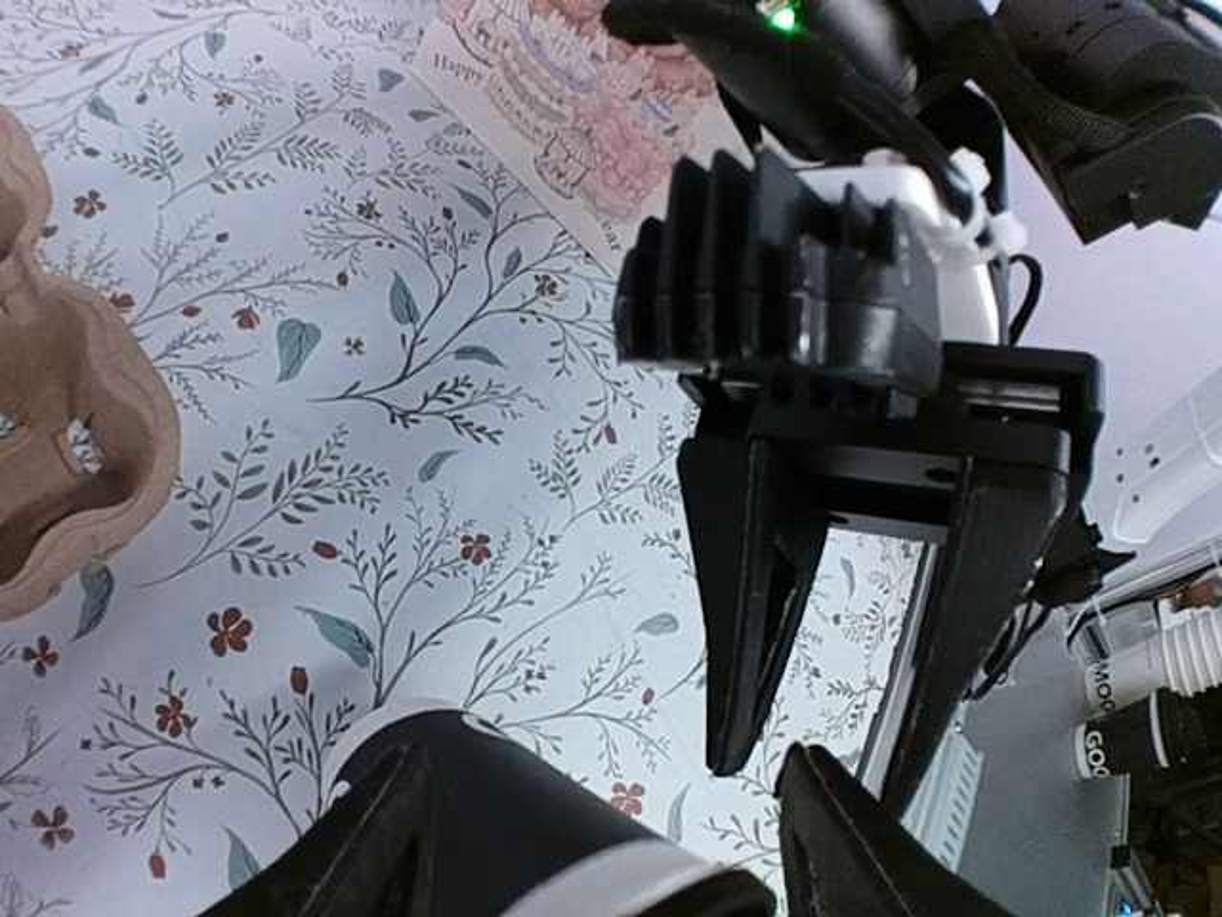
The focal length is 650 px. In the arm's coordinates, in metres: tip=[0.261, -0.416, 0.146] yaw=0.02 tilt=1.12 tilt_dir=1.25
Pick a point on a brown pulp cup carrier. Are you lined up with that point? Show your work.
Brown pulp cup carrier: at (73, 363)
Spot straight below the gripper: (373, 786)
Error right in the picture ≈ -0.139 m
Error up in the picture ≈ 0.108 m
Picture right, in the arm's axes = (cos(yaw), sin(yaw)) = (cos(0.02), sin(0.02)) = (1.000, 0.020)
Picture up, in the arm's axes = (-sin(yaw), cos(yaw)) = (-0.020, 1.000)
Move = error right × picture right + error up × picture up = -0.139 × (1.000, 0.020) + 0.108 × (-0.020, 1.000) = (-0.141, 0.105) m
Goal = tip + move = (0.261, -0.416) + (-0.141, 0.105) = (0.120, -0.311) m
Length of the move = √((-0.141)² + 0.105²) = 0.176 m
Lined up (within 0.02 m)? 0.176 ≥ 0.02, so no
